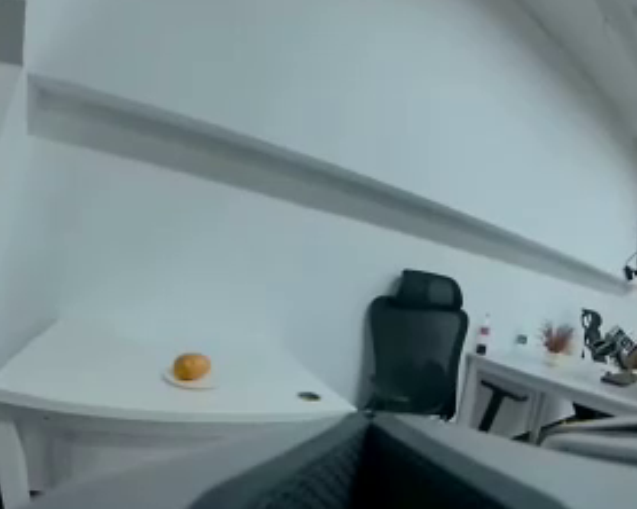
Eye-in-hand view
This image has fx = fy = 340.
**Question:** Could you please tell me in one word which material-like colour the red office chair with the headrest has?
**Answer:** Black

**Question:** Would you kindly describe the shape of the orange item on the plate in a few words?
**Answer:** Rounded, slightly oval

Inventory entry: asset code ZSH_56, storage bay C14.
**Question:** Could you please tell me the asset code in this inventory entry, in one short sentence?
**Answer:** The asset code is ZSH_56.

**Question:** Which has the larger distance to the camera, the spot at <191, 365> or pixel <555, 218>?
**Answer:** Pixel <555, 218>.

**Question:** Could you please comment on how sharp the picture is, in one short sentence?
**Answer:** The picture is rather soft and blurry, with little fine detail.

